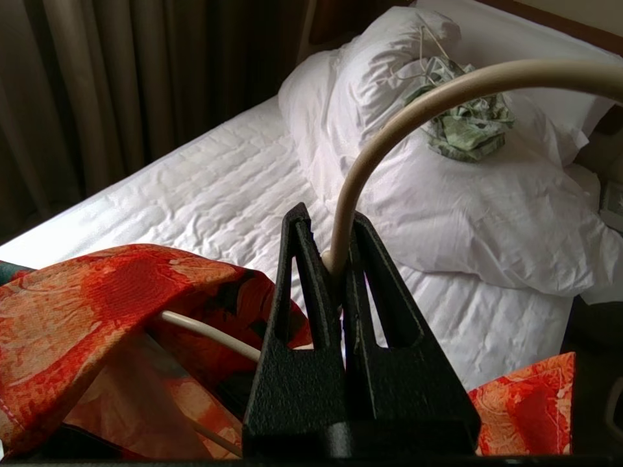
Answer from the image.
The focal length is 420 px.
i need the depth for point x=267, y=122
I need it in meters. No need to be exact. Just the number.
1.49

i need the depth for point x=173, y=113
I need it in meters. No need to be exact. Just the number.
2.09

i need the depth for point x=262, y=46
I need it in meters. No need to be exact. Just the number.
2.33

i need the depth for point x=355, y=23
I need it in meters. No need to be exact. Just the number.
1.74

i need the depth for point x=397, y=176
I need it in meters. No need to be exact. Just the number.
1.10

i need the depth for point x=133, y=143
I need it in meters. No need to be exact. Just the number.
2.00

